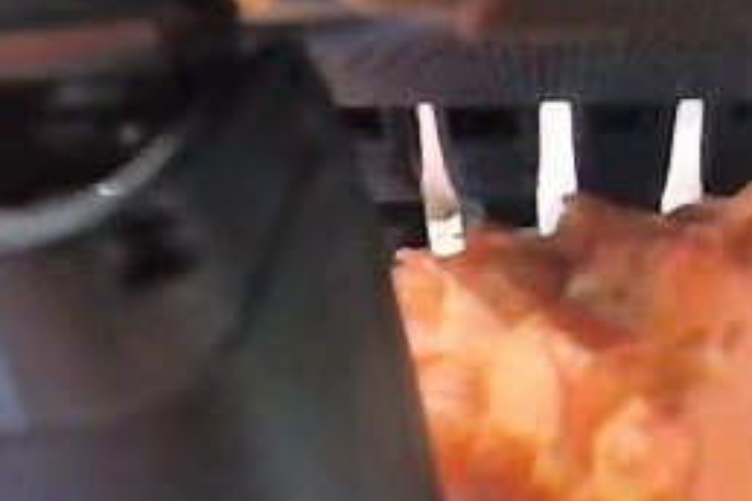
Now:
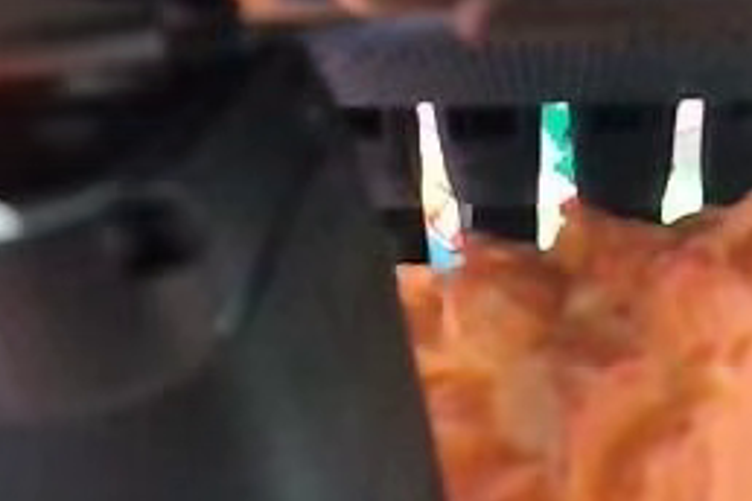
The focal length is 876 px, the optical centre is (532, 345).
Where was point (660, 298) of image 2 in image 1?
moved
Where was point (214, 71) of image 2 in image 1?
on the gripper
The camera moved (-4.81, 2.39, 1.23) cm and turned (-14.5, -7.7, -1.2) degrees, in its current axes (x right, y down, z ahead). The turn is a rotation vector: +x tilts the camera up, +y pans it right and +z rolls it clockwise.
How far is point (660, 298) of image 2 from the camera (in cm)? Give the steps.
In image 1: it moved, so can't triangulate
Depth ≈ 8.4 cm
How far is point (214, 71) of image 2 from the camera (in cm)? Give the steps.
In image 1: it moves with the camera, so can't triangulate
Depth ≈ 5.0 cm
